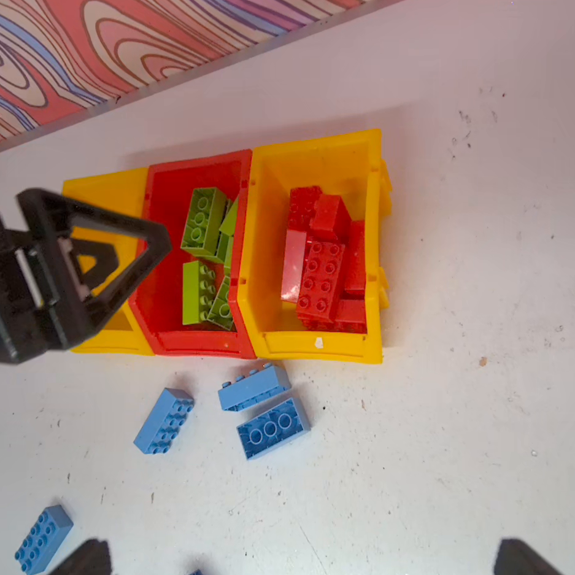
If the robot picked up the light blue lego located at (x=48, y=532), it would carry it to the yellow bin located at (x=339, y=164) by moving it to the right in the frame.
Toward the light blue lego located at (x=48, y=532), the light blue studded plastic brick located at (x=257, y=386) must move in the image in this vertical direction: down.
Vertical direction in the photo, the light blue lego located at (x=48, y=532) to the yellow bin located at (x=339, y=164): up.
